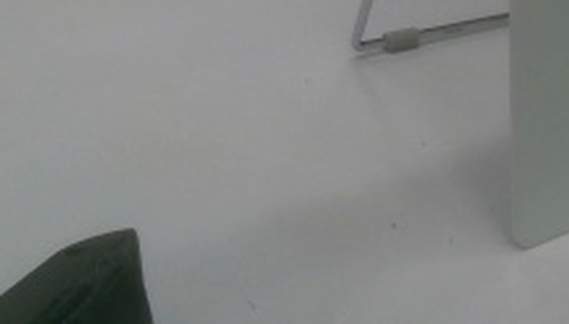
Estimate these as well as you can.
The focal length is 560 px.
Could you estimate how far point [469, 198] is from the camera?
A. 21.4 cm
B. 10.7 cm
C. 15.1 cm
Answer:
A
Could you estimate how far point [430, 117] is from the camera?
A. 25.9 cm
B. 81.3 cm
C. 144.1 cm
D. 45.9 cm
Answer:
A
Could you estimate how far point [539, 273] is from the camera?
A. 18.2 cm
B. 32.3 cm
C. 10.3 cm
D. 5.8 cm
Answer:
A
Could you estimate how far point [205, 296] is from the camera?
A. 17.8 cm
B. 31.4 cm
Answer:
A
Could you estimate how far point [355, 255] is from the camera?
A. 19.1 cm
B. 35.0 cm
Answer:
A
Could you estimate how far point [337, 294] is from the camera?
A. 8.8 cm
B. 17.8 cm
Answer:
B
